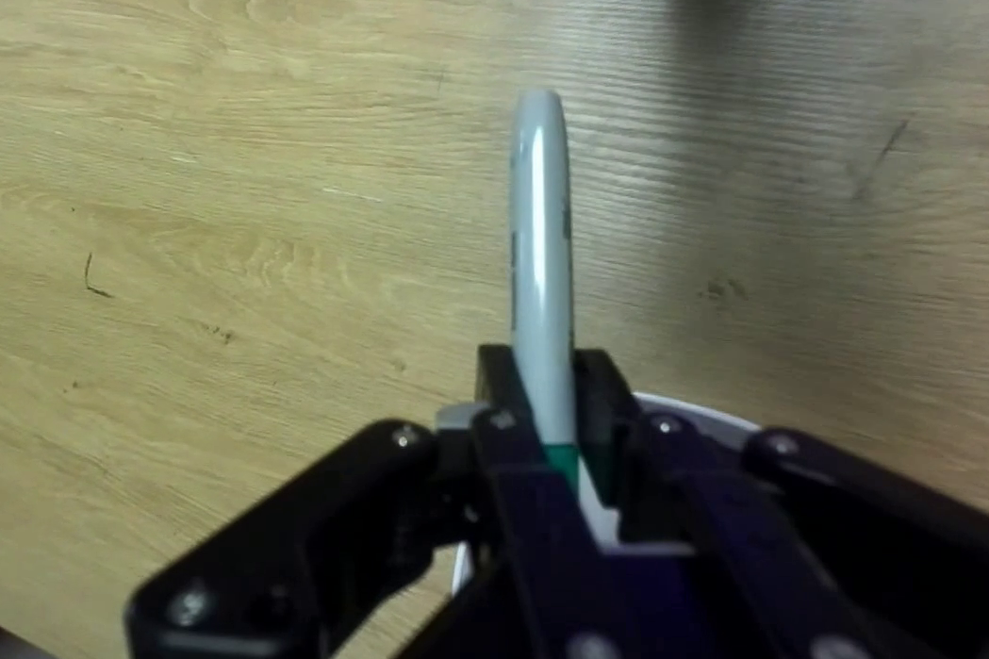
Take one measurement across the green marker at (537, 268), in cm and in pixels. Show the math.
Real size ≈ 1.4 cm
Endpoints: (511, 269), (571, 268)
Size in pixels = √((571 − 511)² + (269 − 268)²) = 60 px
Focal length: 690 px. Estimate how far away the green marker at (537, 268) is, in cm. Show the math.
Distance = focal length × real size ÷ size in pixels = 690 × 1.4 ÷ 60 = 16.1 cm
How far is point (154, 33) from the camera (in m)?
0.486
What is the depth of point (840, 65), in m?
0.344
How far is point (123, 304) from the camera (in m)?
0.481
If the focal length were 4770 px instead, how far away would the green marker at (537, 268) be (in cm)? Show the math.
Distance = focal length × real size ÷ size in pixels = 4770 × 1.4 ÷ 60 = 111.3 cm
